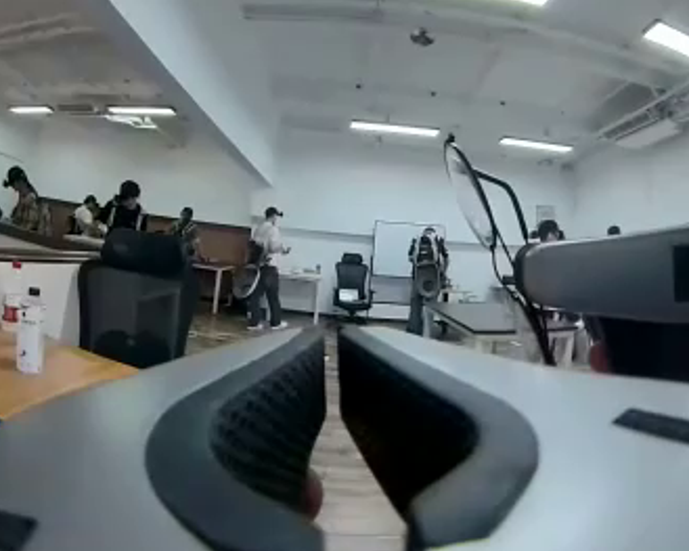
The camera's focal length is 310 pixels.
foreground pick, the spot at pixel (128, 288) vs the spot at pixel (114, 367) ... the spot at pixel (114, 367)
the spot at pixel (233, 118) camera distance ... 265 centimeters
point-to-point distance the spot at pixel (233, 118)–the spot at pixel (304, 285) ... 294 centimeters
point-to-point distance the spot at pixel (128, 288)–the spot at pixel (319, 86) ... 361 centimeters
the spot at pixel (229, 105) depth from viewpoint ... 250 centimeters
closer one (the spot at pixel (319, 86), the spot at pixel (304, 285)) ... the spot at pixel (319, 86)
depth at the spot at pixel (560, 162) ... 481 centimeters
